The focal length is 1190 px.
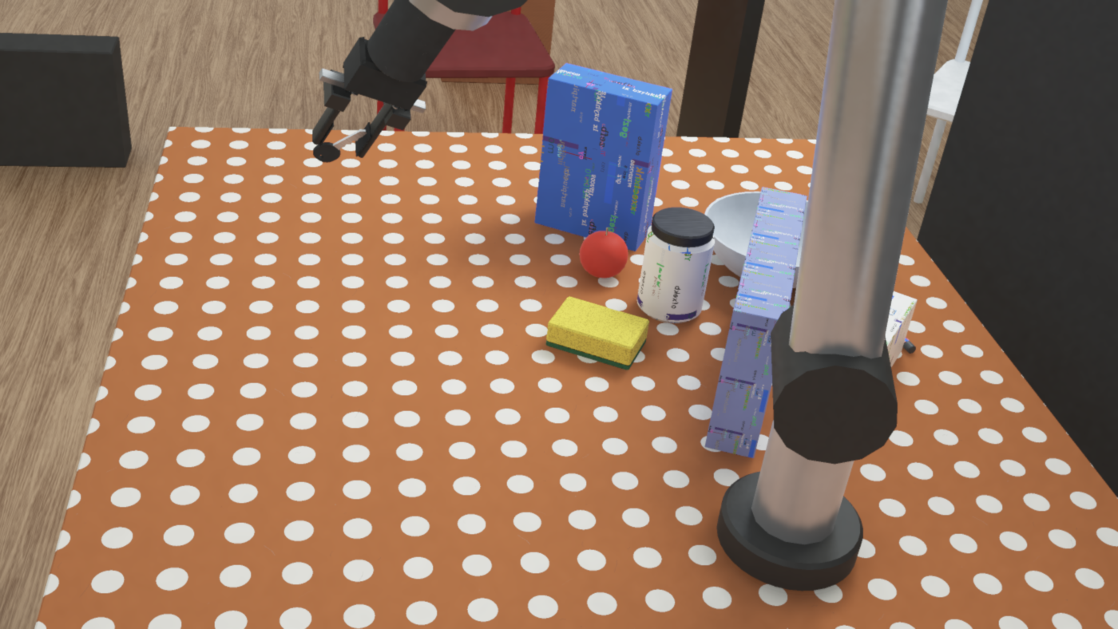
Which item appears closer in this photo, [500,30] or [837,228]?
[837,228]

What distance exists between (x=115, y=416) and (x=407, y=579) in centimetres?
37.0

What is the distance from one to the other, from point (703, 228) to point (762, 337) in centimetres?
26.2

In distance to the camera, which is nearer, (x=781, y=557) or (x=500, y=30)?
(x=781, y=557)

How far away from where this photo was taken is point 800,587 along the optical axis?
3.545 ft

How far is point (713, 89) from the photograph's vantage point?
300.6 cm

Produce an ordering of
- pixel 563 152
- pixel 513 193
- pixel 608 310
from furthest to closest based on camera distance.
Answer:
1. pixel 513 193
2. pixel 563 152
3. pixel 608 310

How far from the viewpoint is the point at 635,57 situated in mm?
4475

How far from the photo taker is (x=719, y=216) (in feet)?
5.184

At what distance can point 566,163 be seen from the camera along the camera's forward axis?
154.5 cm

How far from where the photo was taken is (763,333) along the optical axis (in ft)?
3.794

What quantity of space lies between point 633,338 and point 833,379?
0.406 metres

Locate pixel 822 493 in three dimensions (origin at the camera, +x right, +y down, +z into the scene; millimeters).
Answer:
(234, 159, 1055)

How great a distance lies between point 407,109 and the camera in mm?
926

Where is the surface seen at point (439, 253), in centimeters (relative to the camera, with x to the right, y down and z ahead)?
(-15.3, -7.8, 152.2)

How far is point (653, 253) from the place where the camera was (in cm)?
139.6

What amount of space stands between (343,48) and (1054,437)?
11.227 feet
